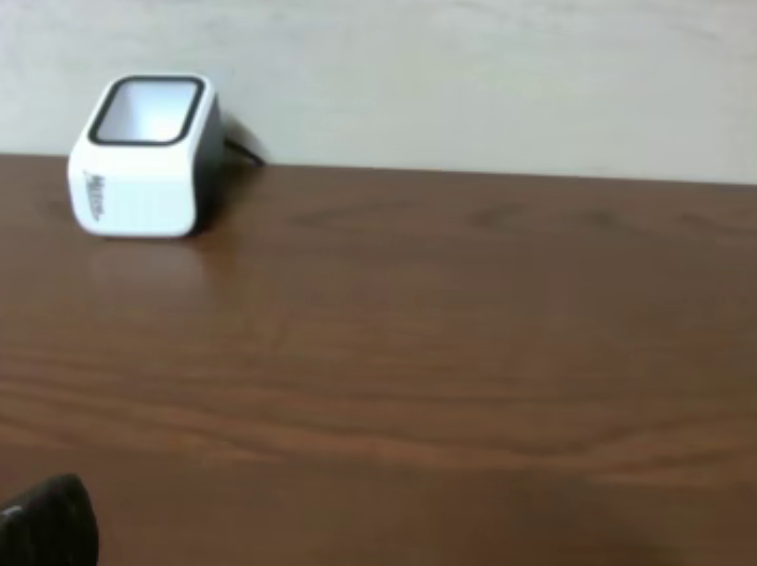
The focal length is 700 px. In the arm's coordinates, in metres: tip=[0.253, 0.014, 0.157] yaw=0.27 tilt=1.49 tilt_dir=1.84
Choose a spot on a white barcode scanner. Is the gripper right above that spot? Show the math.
White barcode scanner: pixel (149, 146)
Going straight down, the gripper lands: below the image
Error right in the image ~ -0.198 m
Error up in the image ~ 0.393 m
Image right, in the arm's axes = (cos(yaw), sin(yaw)) = (cos(0.27), sin(0.27)) = (0.964, 0.267)
Image up, in the arm's axes = (-sin(yaw), cos(yaw)) = (-0.267, 0.964)
Move = error right * image right + error up * image up = -0.198 * (0.964, 0.267) + 0.393 * (-0.267, 0.964) = (-0.296, 0.326) m
Target = tip + move = (0.253, 0.014) + (-0.296, 0.326) = (-0.043, 0.340) m
Distance to move = sqrt((-0.296)**2 + 0.326**2) = 0.440 m
Lined up (within 0.02 m)? 0.440 >= 0.02, so no
